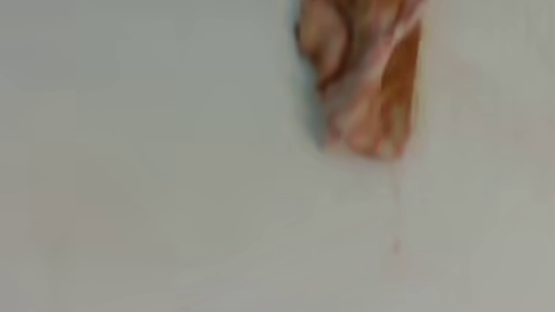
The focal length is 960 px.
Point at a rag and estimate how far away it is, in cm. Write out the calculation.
Pixel: (363, 78)
Opposite edges: (296, 48), (418, 63)
Size in the image = √((418 - 296)² + (63 - 48)²) = 123 px
True size ≈ 6.3 cm
Depth = focal length · true size / size in the image = 960 · 6.3 / 123 = 49.2 cm
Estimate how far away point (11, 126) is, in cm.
48.9
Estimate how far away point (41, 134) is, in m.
0.488
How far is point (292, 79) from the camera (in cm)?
49.6
